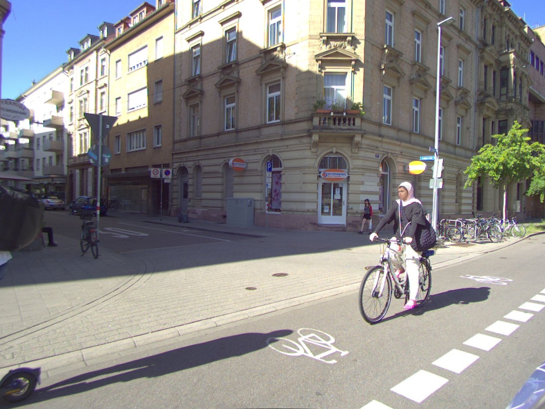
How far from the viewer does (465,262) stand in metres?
8.87

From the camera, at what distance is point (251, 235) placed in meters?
15.3

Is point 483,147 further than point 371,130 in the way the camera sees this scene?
Yes

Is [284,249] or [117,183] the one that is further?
[117,183]

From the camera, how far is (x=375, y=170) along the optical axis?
16.7 meters

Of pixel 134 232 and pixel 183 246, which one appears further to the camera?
pixel 134 232

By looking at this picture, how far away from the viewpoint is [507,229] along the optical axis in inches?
629

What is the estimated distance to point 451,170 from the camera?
71.9ft

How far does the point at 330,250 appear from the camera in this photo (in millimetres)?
10650

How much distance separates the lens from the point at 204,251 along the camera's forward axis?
1007 centimetres

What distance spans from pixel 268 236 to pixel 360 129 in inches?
243

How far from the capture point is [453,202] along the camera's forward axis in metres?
22.3

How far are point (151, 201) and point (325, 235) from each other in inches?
649

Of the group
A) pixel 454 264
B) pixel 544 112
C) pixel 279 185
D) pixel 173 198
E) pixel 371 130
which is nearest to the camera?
pixel 454 264

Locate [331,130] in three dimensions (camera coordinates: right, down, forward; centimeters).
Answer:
(264, -322, 1513)

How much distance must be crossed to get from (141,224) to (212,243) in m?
8.96

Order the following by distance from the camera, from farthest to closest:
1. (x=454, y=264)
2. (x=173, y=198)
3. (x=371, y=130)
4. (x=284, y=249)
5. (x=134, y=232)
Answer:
1. (x=173, y=198)
2. (x=371, y=130)
3. (x=134, y=232)
4. (x=284, y=249)
5. (x=454, y=264)

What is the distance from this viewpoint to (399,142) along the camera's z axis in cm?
1788

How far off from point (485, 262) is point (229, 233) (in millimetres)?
10578

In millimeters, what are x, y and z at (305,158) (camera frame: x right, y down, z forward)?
(1596, -2136, 16250)

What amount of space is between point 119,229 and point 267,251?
928cm

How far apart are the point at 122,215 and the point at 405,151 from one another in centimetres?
1974

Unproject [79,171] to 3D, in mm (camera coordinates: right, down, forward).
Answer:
(-20042, -3298, 35260)
